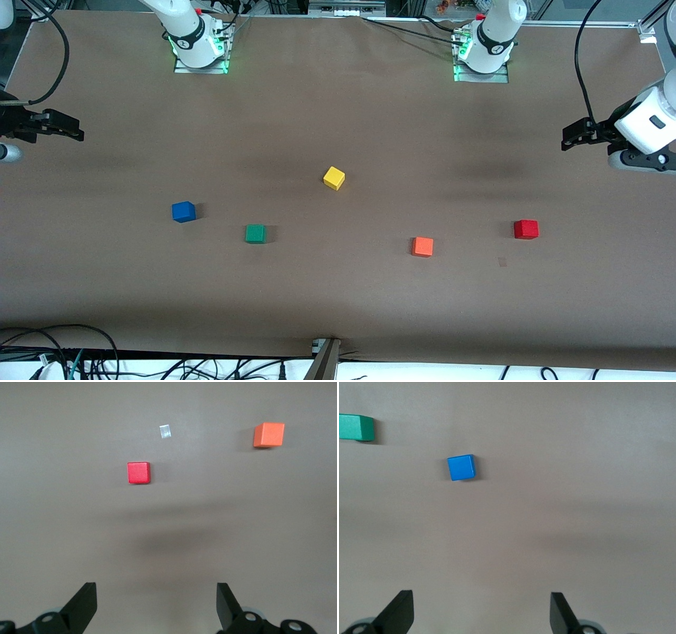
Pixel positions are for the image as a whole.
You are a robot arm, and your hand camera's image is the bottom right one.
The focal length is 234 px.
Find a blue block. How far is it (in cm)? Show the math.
Pixel: (462, 468)
Edges: (448, 470), (474, 465)
Span in the image = sqrt((474 - 448)^2 + (470 - 465)^2) = 26 px
True span: about 5.6 cm
Distance from the camera = focal length * true span / span in the image = 234 * 5.6 / 26 = 50.4 cm
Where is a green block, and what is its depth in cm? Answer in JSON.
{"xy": [355, 427], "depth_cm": 46.4}
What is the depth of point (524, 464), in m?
0.540
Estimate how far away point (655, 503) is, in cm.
56.4
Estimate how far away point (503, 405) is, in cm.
50.6
